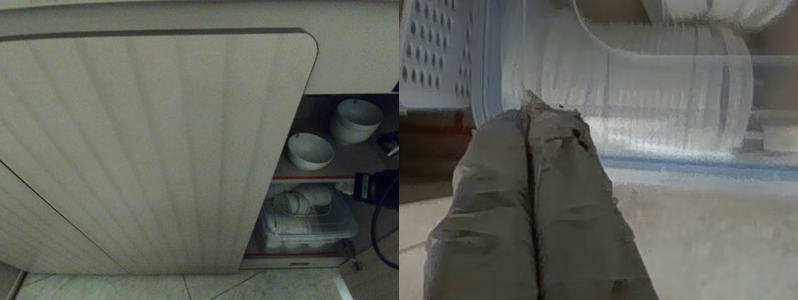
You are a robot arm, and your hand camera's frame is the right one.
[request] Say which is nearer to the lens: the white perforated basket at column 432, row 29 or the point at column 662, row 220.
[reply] The white perforated basket at column 432, row 29.
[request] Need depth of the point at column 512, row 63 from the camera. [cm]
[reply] Around 39.5 cm.
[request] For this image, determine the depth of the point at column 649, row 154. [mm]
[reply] Around 376 mm.
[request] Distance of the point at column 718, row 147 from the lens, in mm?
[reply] Around 372 mm.
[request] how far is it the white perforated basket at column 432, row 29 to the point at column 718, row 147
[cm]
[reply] Around 23.0 cm.
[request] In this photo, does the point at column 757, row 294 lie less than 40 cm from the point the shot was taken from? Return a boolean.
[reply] False
